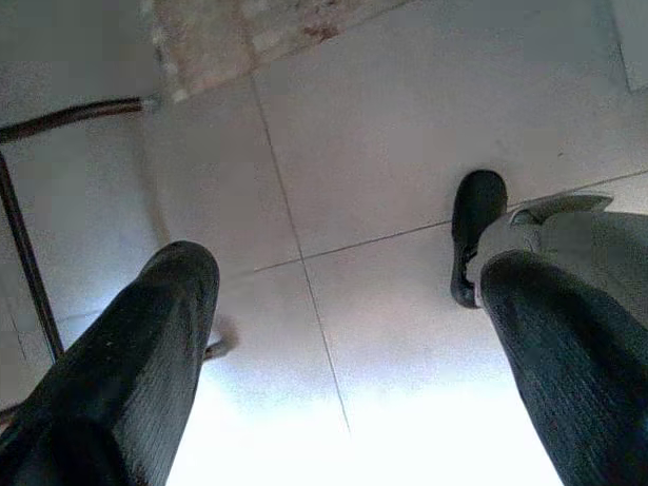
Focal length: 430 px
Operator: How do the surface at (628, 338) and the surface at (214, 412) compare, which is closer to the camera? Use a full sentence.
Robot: Measured from the camera, the closer of the surface at (628, 338) and the surface at (214, 412) is the surface at (628, 338).
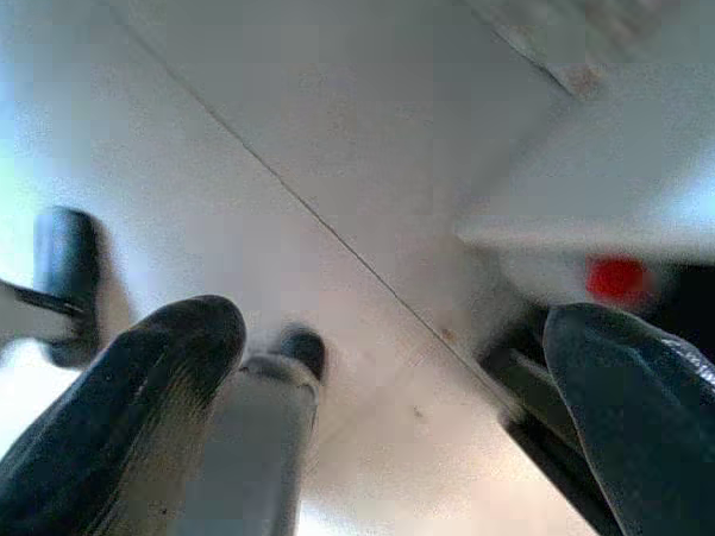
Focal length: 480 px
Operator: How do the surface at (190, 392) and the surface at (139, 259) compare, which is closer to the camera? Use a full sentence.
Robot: Measured from the camera, the closer of the surface at (190, 392) and the surface at (139, 259) is the surface at (190, 392).
